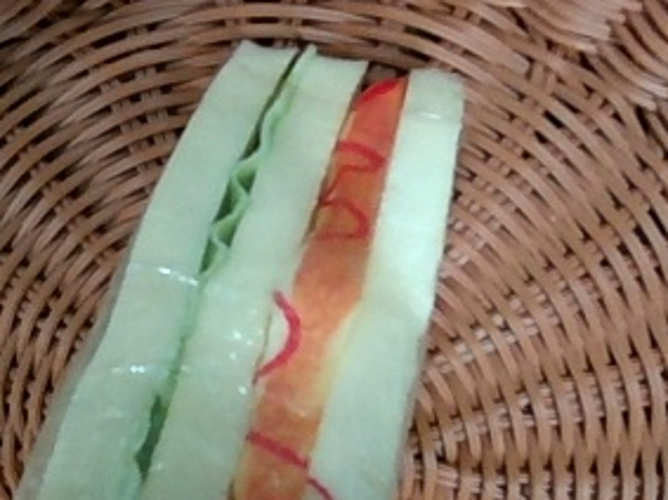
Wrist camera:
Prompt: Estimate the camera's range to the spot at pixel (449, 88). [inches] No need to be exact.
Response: Approximately 7in

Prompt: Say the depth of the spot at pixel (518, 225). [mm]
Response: Approximately 208mm

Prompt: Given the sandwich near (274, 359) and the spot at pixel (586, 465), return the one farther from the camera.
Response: The spot at pixel (586, 465)

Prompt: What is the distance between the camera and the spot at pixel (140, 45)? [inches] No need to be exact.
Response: Approximately 8in

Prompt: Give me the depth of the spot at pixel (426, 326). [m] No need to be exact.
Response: Approximately 0.16m

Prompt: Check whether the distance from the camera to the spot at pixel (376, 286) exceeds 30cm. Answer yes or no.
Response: No

